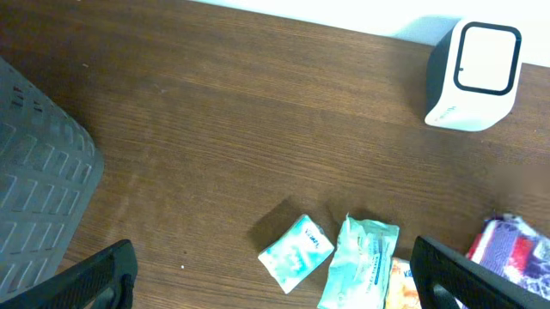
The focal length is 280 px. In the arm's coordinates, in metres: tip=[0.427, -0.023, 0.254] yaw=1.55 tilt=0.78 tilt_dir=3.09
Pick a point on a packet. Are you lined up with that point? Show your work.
Packet: at (356, 287)
Where the gripper would land if it went straight down: (268, 250)
Offset right in the picture ≈ 0.096 m
Offset up in the picture ≈ -0.038 m
Picture right, in the arm's axes = (cos(yaw), sin(yaw)) = (cos(1.55), sin(1.55)) = (0.021, 1.000)
Picture up, in the arm's axes = (-sin(yaw), cos(yaw)) = (-1.000, 0.021)
Move = offset right * picture right + offset up * picture up = 0.096 * (0.021, 1.000) + (-0.038) * (-1.000, 0.021) = (0.040, 0.095) m
New position = tip + move = (0.427, -0.023) + (0.040, 0.095) = (0.467, 0.072) m
Distance to move = sqrt(0.040^2 + 0.095^2) = 0.103 m
Lined up (within 0.02 m)? 0.103 >= 0.02, so no
